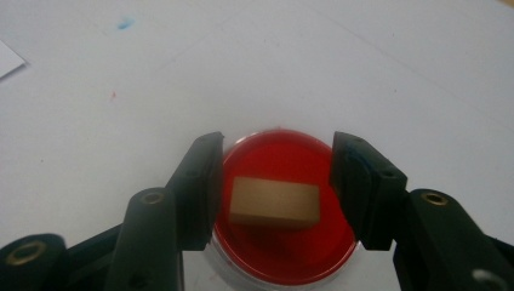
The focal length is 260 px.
To bring the small tan block @ (275,201) over to the round red dish @ (279,255), does the robot need to move it down or up in the image? -> down
Does the small tan block @ (275,201) measure under 0.03 m across? (Y/N) -> Y
